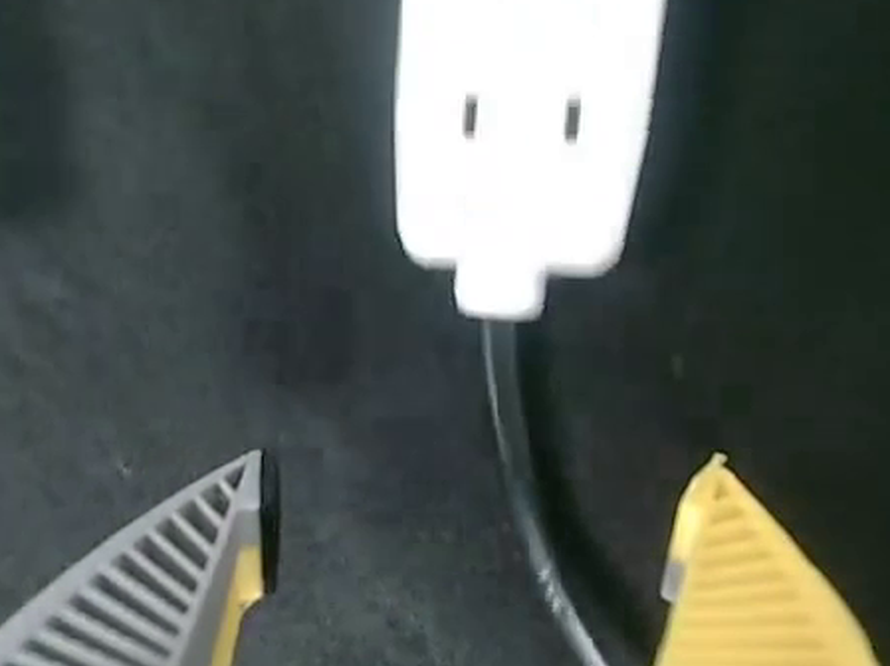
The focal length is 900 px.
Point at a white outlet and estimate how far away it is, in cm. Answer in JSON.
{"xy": [538, 78], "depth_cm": 11.0}
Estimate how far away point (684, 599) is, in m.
0.10
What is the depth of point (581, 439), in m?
0.13
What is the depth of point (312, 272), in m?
0.14
